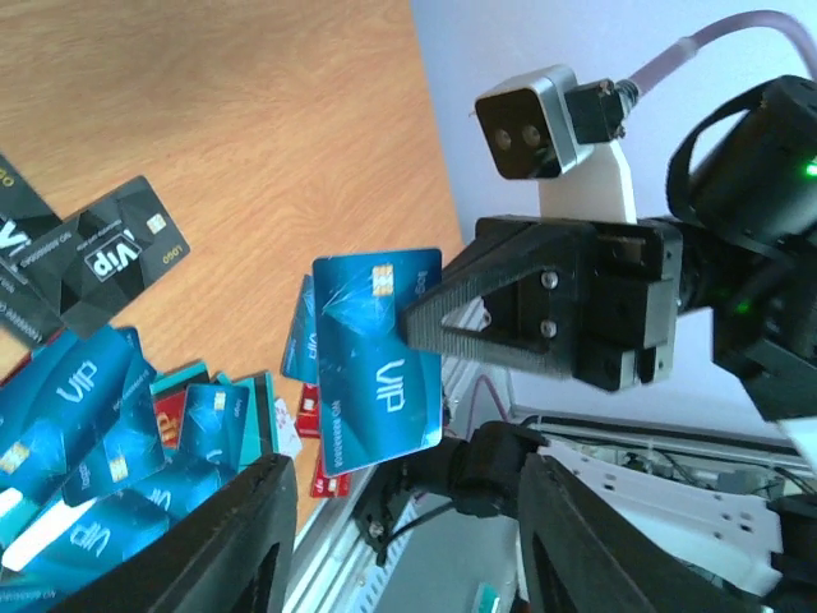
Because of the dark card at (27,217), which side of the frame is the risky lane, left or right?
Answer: left
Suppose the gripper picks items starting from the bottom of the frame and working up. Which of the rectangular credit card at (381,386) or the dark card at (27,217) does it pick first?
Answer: the rectangular credit card
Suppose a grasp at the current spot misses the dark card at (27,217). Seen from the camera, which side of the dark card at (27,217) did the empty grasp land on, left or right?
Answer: right
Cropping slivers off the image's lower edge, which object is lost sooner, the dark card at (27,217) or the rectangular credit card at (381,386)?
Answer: the rectangular credit card
